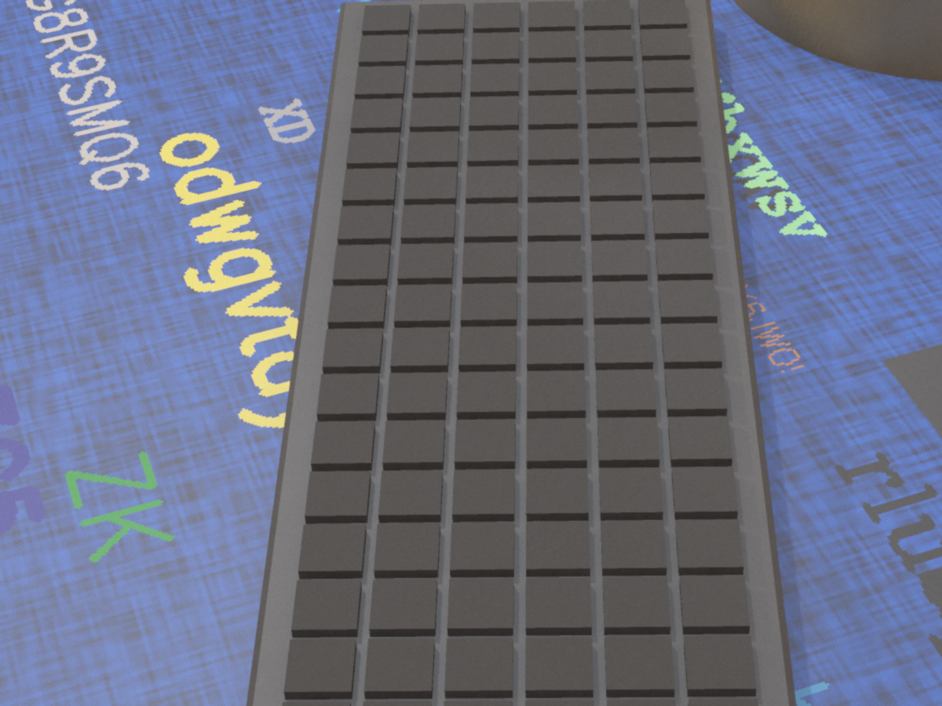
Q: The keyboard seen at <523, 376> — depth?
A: Close to 0.553 meters.
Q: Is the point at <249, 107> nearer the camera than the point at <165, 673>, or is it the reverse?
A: That would be the point at <165, 673>.
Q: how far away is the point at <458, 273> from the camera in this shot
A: Around 0.587 meters.
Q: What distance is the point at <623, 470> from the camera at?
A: I'd say 0.520 meters.
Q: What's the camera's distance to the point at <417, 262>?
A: Maybe 0.587 meters.
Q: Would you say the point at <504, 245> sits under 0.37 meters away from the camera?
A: no
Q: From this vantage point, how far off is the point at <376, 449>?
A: 0.534 meters from the camera.
